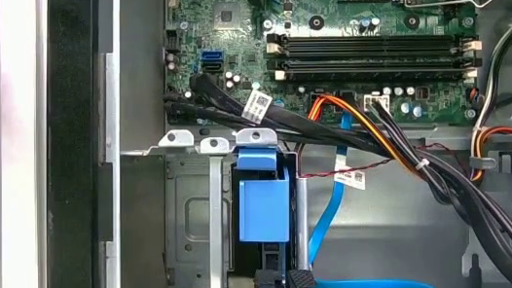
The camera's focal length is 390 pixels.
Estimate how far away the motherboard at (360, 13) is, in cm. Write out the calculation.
Real size ≈ 24.3 cm
Endpoints: (167, 13), (475, 13)
Apparent size = 475 - 167 = 308 px
Depth = focal length * real size / apparent size = 390 * 24.3 / 308 = 30.8 cm
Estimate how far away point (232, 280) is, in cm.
16.9
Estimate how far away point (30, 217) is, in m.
0.33
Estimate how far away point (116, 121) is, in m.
0.16
